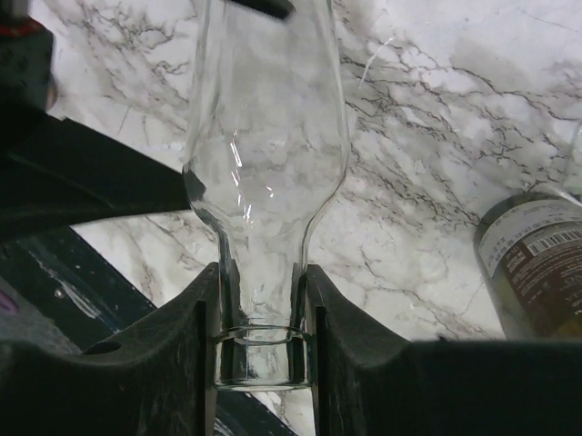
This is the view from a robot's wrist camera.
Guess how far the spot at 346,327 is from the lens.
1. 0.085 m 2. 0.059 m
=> 1.
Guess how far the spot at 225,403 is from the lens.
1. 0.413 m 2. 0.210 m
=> 1.
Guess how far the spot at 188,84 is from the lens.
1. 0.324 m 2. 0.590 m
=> 1.
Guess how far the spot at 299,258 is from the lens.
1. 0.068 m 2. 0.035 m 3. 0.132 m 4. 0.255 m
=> 3.
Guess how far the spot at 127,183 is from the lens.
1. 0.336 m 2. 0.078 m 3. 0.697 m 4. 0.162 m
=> 4.
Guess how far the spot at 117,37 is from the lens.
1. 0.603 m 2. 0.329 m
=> 2.
